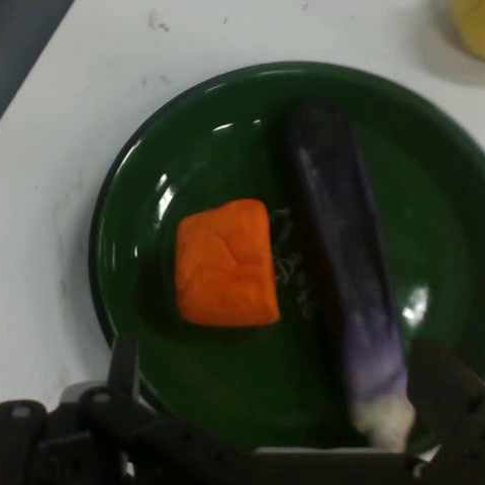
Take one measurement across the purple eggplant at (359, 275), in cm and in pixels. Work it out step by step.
Actual size ≈ 3.2 cm
Endpoints: (319, 283), (387, 270)
Apparent size = √((387 − 319)² + (283 − 270)²) = 69 px
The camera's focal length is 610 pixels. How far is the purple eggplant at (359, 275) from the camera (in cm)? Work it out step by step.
Depth = focal length × actual size ÷ apparent size = 610 × 3.2 ÷ 69 = 28.3 cm
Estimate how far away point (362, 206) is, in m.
0.31
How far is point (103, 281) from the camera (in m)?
0.30
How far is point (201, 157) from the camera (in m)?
0.34
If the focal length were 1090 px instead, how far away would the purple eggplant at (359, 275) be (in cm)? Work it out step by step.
Depth = focal length × actual size ÷ apparent size = 1090 × 3.2 ÷ 69 = 50.6 cm
